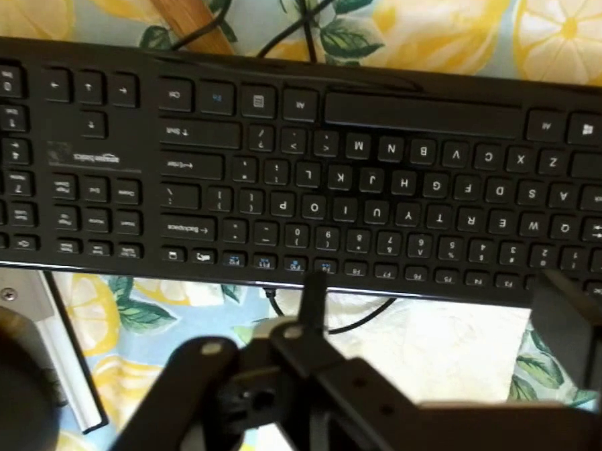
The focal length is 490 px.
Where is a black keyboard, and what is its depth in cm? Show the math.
Position in the image: (128, 161)
Edge pixels: (271, 286), (289, 62)
Apparent span = sqrt((289 - 271)^2 + (286 - 62)^2) = 225 px
Physical span: about 13.3 cm
Distance = focal length * physical span / apparent span = 490 * 13.3 / 225 = 29.0 cm
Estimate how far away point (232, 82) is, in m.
0.277
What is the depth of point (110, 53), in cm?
27.5
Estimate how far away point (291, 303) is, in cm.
33.1
